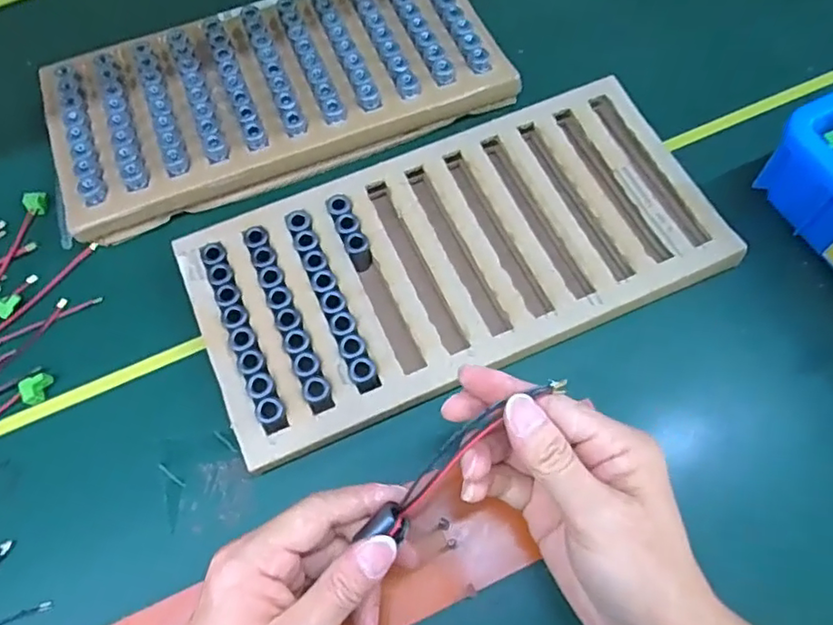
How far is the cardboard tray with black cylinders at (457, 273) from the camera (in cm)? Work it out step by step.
Endpoints: (214, 375), (697, 184)
Real size ~ 37.7 cm
Size in the image = sqrt((697 - 214)**2 + (375 - 184)**2) = 519 px
Focal length ~ 590 px
Distance from the camera = focal length * real size / size in the image = 590 * 37.7 / 519 = 42.9 cm
